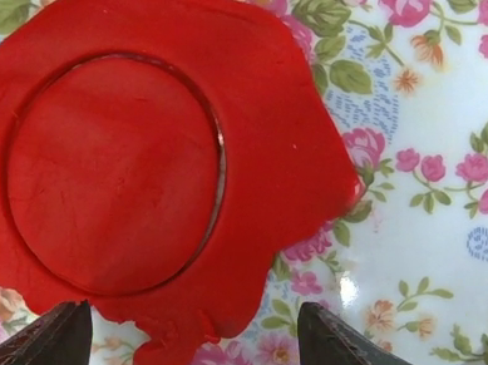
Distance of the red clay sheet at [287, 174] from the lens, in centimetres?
14.9 centimetres
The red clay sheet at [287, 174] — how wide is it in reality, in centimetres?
10.6 centimetres
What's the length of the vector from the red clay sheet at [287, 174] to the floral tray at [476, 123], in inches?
2.1 inches
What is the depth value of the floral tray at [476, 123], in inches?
5.8 inches
